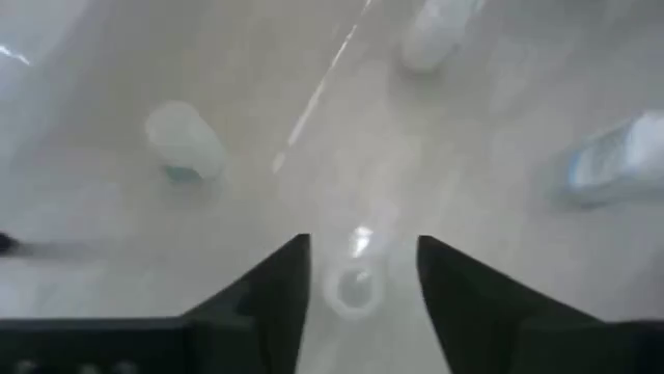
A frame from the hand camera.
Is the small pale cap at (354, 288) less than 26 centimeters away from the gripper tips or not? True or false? true
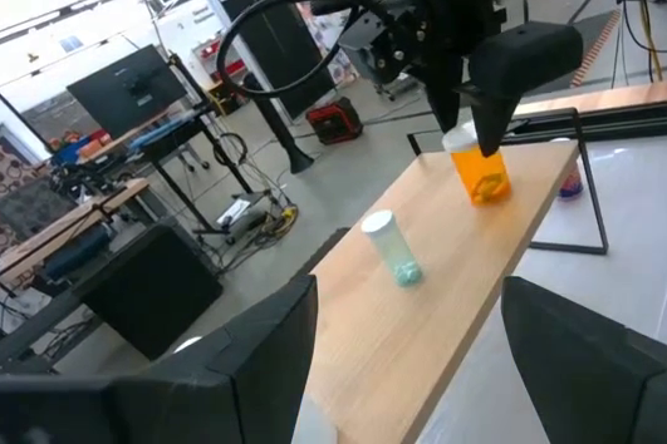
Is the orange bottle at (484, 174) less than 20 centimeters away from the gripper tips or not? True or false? false
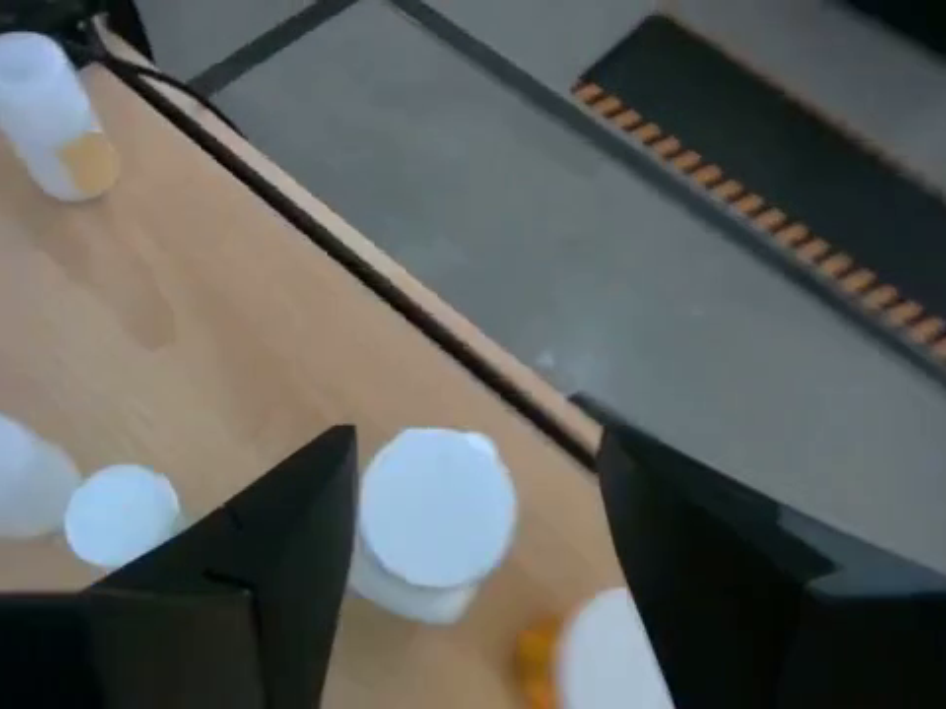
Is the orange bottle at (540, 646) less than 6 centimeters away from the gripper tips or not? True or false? false
